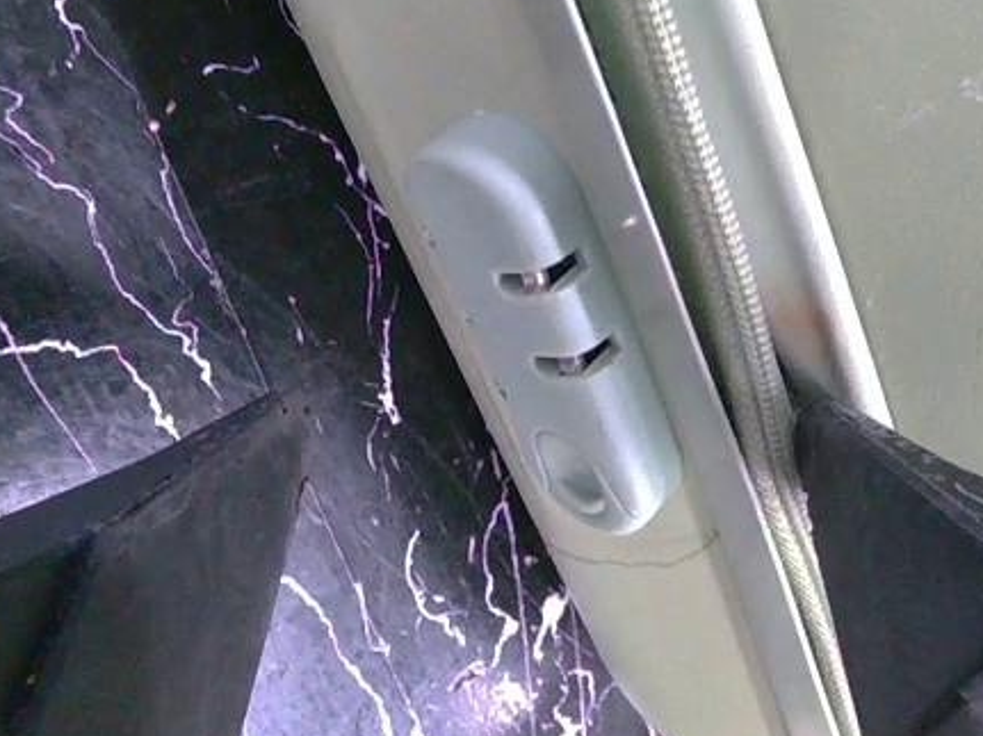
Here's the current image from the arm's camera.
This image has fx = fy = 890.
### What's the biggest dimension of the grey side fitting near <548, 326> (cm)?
Along its longest axis, the grey side fitting near <548, 326> measures 7.6 centimeters.

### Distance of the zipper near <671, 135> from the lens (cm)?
The zipper near <671, 135> appears at a camera distance of 12.3 centimeters.

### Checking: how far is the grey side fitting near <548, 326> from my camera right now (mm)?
The depth of the grey side fitting near <548, 326> is 137 millimeters.

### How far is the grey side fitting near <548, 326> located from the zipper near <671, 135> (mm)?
From the grey side fitting near <548, 326> to the zipper near <671, 135> it is 35 millimeters.

